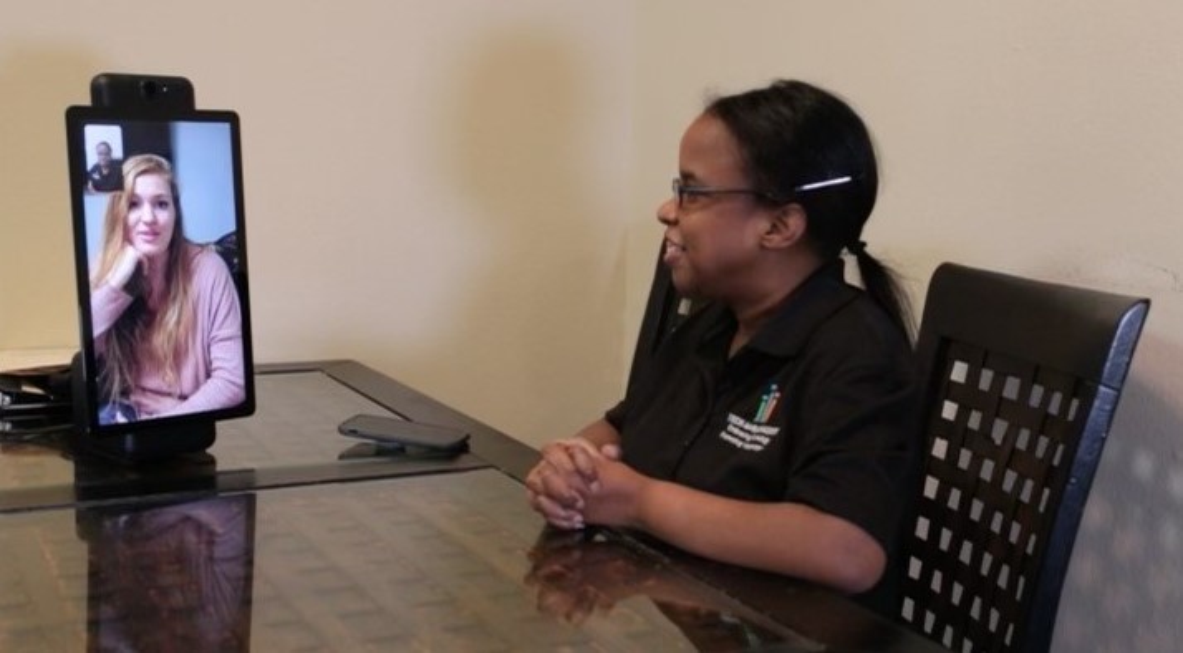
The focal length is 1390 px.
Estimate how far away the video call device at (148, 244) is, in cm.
138.0
